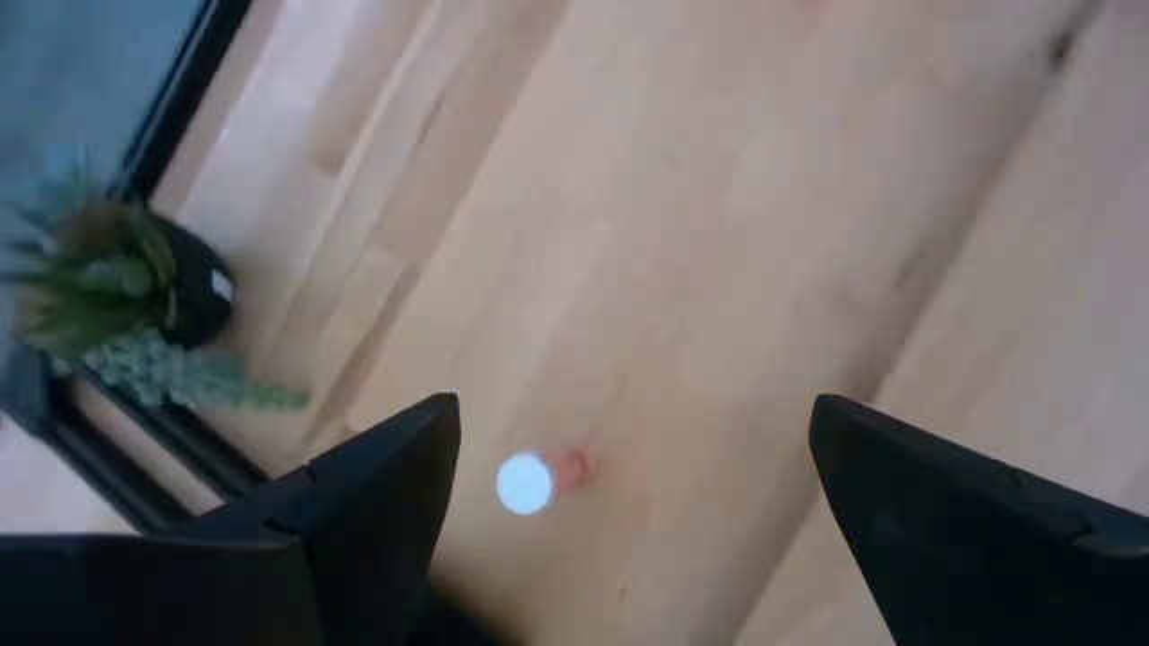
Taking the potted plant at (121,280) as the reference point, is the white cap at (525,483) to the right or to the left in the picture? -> Right.
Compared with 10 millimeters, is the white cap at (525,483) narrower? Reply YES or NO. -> NO.
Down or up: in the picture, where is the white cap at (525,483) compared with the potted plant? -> Down.
